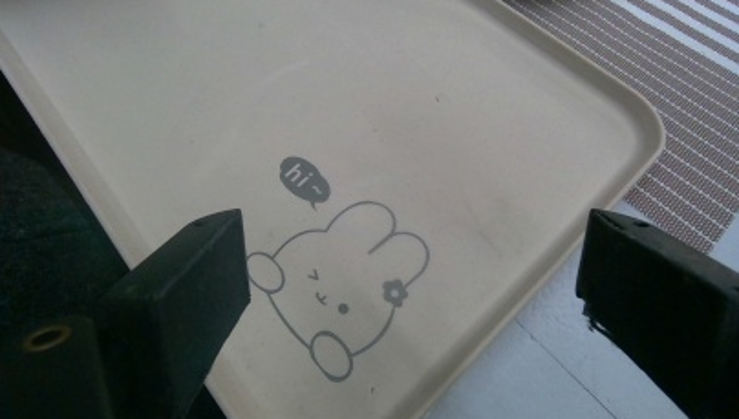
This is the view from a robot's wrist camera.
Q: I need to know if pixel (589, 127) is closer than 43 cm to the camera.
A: Yes
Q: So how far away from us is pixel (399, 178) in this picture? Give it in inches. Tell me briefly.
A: Pixel (399, 178) appears at a camera distance of 8.1 in.
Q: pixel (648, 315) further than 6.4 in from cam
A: No
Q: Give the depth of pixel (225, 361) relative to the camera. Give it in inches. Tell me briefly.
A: The distance from the camera to pixel (225, 361) is 6.3 in.
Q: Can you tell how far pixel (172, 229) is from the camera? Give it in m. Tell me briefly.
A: The z-distance from the camera to pixel (172, 229) is 0.187 m.
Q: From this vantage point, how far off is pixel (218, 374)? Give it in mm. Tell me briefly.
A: The z-distance from the camera to pixel (218, 374) is 157 mm.
